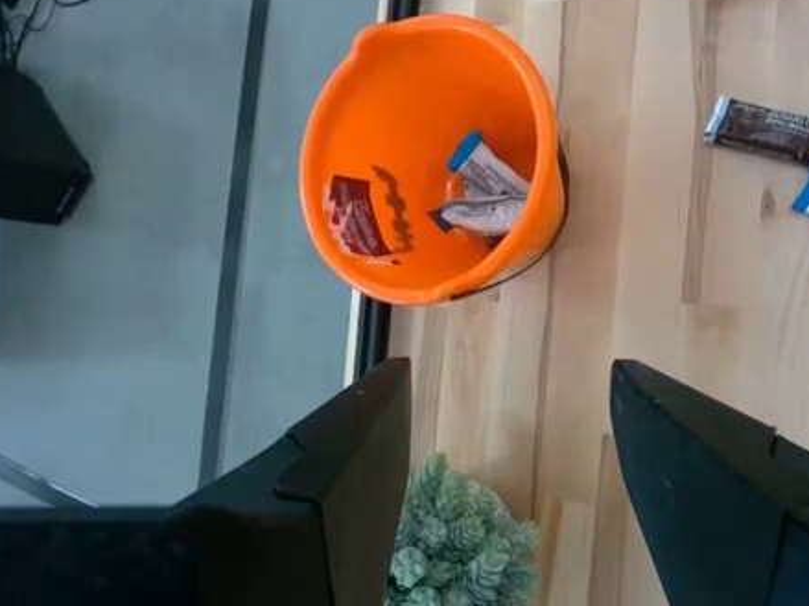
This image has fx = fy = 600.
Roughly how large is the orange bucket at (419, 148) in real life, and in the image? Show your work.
True size ≈ 16.8 cm
Edges: (408, 19), (448, 300)
Apparent size = √((448 - 408)² + (300 - 19)²) = 284 px
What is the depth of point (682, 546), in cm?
8.0
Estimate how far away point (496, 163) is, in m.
0.423
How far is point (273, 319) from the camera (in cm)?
167.0
